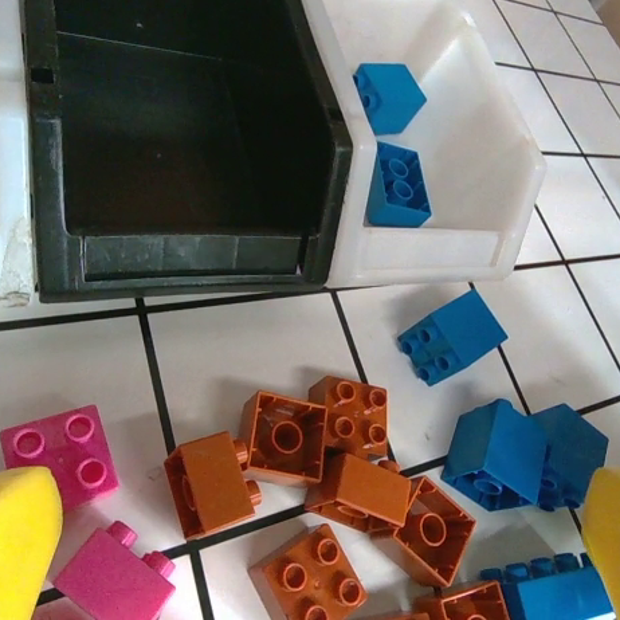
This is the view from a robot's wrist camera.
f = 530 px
Operator: So is the pink brick at (66, 442) left of the fingers, or right of them?
Robot: Left!
Operator: Is the gripper going to be short of the black container at (191, 142) even after moving 9 centimetres in the direction it points?
Robot: Yes.
Operator: Is 48 centimetres more than the distance from the fingertips to the white bin at (481, 157)?
Robot: Yes.
Operator: How much left-right adjustment before the fingers are lined up with the black container at (191, 142)? Round it.
Robot: It comes to 7 centimetres left.
Operator: is it lined up with the blue lego at (391, 95) within 4 centimetres or not
Robot: No.
Operator: on the wrist cam picture how far up or down is the black container at (191, 142) from where the fingers aim
Round it.
Robot: About 2 centimetres up.
